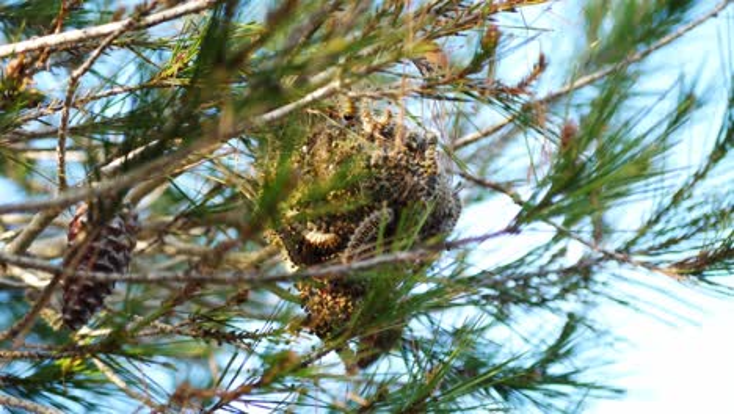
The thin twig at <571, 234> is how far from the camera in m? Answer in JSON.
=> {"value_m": 0.972}
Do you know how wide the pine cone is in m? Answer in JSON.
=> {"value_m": 0.035}
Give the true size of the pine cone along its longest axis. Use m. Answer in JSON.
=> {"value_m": 0.076}
